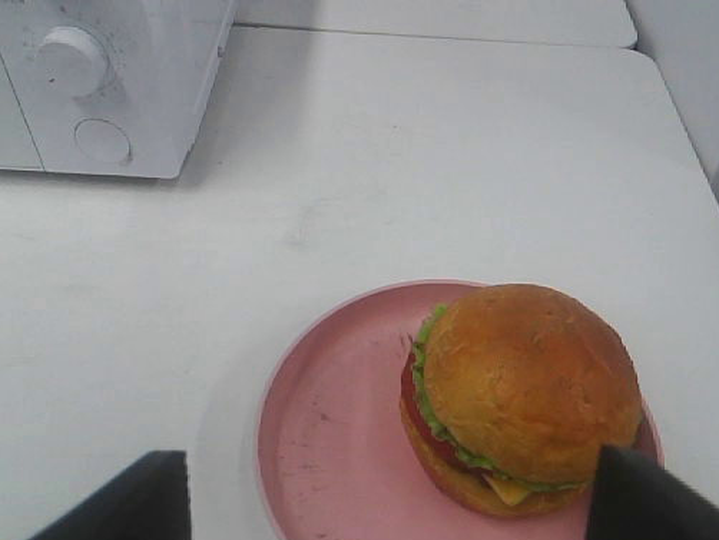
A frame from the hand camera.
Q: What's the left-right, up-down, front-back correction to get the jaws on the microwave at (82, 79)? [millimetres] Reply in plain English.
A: The gripper-frame move from the fingertips to the microwave is 176 millimetres left, 51 millimetres up and 355 millimetres forward.
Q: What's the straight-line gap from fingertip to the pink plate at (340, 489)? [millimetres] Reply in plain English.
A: Distance from the claw tips to the pink plate is estimated at 266 millimetres.
